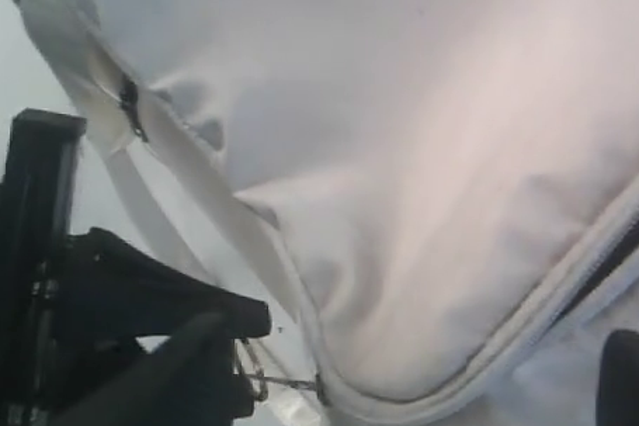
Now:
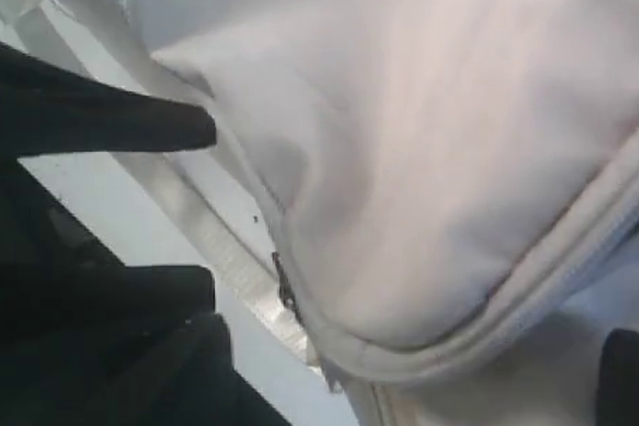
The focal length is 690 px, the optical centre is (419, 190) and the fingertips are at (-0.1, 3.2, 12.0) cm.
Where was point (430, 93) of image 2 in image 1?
[431, 234]
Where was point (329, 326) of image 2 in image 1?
[347, 390]
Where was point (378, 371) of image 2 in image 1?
[386, 418]
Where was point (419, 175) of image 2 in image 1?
[426, 283]
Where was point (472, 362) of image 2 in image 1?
[455, 407]
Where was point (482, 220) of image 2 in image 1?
[468, 309]
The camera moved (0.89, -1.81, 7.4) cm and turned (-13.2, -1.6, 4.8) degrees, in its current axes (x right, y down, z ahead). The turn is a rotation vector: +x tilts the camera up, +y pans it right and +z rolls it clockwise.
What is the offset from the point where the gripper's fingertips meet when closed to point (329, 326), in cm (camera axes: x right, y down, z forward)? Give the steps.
Same point in image 1: (347, 390)
Lens distortion: small
With the camera's turn undone = (347, 390) rotated by (13.2, 1.6, -4.8) degrees = (379, 230)
Shift in y = 230 - 326 = -96 px
Pixels from centre = 230 - 190 = 40 px
Depth = (focal length × move down - pixels from centre × move ahead) / shift = (690 × (-1.81) - 40 × 7.4) / (-96) = (-1248.9 - 296) / (-96) = -1544.9 / (-96) = 16.1 cm
Right of the camera = (x - centre x) × depth / focal length = (329 - 419) × 16.1 / 690 = -2.1 cm
Down from the camera = (y - centre y) × depth / focal length = (326 - 190) × 16.1 / 690 = 3.2 cm
Offset = (right, down, depth) - fingertips = (-2.1, 3.2, 16.1) - (-0.1, 3.2, 12.0) = (-2.0, 0.0, 4.1) cm
Between the fingers? no
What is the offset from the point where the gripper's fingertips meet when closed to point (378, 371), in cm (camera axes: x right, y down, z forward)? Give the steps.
Same point in image 1: (386, 418)
Lens distortion: small
With the camera's turn undone = (386, 418) rotated by (13.2, 1.6, -4.8) degrees = (418, 253)
Shift in y = 253 - 371 = -118 px
Pixels from centre = 253 - 190 = 63 px
Depth = (focal length × move down - pixels from centre × move ahead) / shift = (690 × (-1.81) - 63 × 7.4) / (-118) = (-1248.9 - 466.2) / (-118) = -1715.1 / (-118) = 14.5 cm
Right of the camera = (x - centre x) × depth / focal length = (378 - 419) × 14.5 / 690 = -0.9 cm
Down from the camera = (y - centre y) × depth / focal length = (371 - 190) × 14.5 / 690 = 3.8 cm
Offset = (right, down, depth) - fingertips = (-0.9, 3.8, 14.5) - (-0.1, 3.2, 12.0) = (-0.8, 0.6, 2.5) cm
Between the fingers? no
